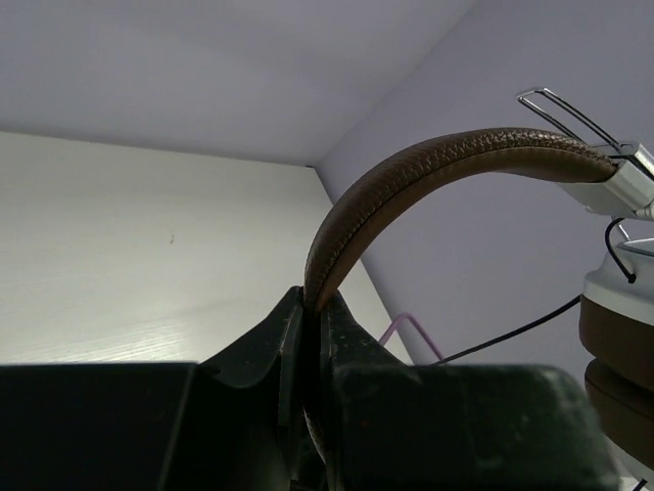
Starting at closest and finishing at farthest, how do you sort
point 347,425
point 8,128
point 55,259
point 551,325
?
point 347,425 → point 55,259 → point 8,128 → point 551,325

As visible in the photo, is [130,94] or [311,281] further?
[130,94]

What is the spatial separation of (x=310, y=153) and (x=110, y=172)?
1.566 feet

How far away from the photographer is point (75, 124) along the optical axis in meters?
0.602

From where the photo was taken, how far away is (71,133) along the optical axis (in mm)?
613

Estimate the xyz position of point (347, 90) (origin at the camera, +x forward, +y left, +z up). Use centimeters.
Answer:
(82.4, -3.7, 33.2)

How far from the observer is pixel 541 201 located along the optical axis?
28.12 inches

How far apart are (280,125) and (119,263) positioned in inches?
17.08

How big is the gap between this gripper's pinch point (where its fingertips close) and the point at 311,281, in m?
0.031

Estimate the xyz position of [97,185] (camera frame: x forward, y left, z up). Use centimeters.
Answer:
(60.2, 35.3, 10.0)

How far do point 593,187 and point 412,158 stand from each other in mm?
69

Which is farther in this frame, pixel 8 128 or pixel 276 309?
pixel 8 128

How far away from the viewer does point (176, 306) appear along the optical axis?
58.6 centimetres

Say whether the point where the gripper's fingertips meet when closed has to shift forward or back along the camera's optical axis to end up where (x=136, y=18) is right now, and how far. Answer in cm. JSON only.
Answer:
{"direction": "forward", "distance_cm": 35.2}

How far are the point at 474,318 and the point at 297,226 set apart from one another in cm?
41.5

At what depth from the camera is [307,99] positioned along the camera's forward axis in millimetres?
793

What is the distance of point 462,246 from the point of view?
815mm

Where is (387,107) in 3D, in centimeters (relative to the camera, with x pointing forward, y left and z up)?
(90.1, -13.1, 32.3)

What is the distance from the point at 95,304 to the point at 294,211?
0.467 meters

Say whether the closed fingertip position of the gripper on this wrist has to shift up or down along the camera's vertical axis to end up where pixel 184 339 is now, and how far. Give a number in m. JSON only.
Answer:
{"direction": "down", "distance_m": 0.109}

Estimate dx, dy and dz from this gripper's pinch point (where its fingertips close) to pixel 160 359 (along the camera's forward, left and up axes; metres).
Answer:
(0.383, 0.221, -0.129)

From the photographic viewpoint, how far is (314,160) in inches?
39.99

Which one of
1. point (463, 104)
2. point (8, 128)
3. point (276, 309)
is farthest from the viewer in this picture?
point (463, 104)

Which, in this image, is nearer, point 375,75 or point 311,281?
point 311,281

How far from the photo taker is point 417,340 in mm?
894

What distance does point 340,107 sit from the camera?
0.869 meters

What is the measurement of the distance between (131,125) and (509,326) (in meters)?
0.768
